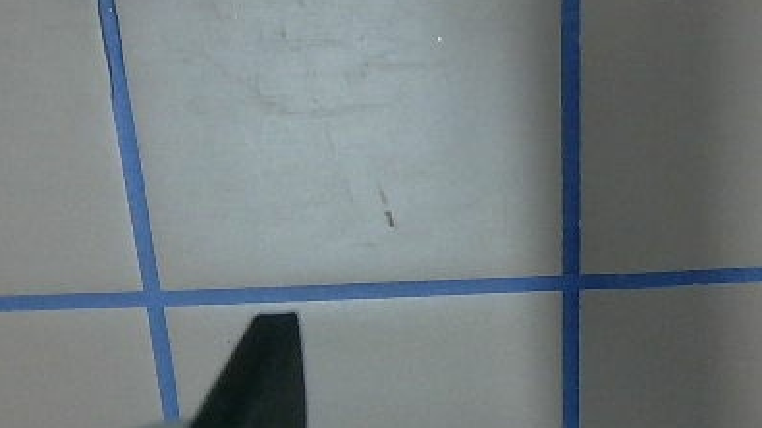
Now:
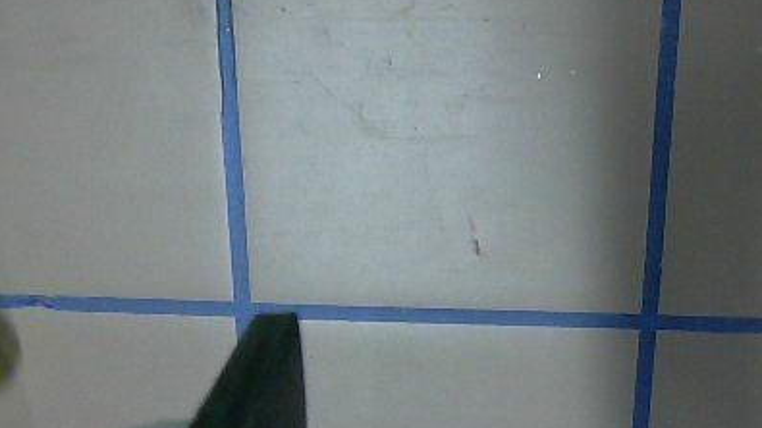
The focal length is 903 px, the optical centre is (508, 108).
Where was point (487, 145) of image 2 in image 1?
[392, 113]
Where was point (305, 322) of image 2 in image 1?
[220, 307]
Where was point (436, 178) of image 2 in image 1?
[343, 150]
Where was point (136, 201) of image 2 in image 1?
[31, 194]
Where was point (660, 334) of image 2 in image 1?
[584, 294]
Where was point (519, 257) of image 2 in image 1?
[435, 226]
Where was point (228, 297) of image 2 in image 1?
[137, 287]
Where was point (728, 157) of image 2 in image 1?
[639, 110]
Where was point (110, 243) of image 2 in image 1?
[9, 240]
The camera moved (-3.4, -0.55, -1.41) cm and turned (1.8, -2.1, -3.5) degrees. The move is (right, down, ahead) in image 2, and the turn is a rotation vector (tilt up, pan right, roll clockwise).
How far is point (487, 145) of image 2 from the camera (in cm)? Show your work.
In image 1: (392, 113)
Lens distortion: small
With the camera's turn undone = (392, 113) rotated by (-1.8, 2.1, 3.5) degrees = (424, 135)
Parallax in x = 424 − 487 = -63 px
Pixels from centre = 424 − 508 = -84 px
Depth = (focal length × move right − pixels from centre × move ahead) / parallax = (903 × (-3.4) − (-84) × (-1.41)) / (-63) = (-3070.2 − 118.44) / (-63) = -3188.64 / (-63) = 50.6 cm
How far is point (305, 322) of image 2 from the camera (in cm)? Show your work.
In image 1: (220, 307)
Lens distortion: small
With the camera's turn undone = (220, 307) rotated by (-1.8, 2.1, 3.5) degrees = (242, 318)
Parallax in x = 242 − 305 = -63 px
Pixels from centre = 242 − 508 = -266 px
Depth = (focal length × move right − pixels from centre × move ahead) / parallax = (903 × (-3.4) − (-266) × (-1.41)) / (-63) = (-3070.2 − 375.06) / (-63) = -3445.26 / (-63) = 54.7 cm
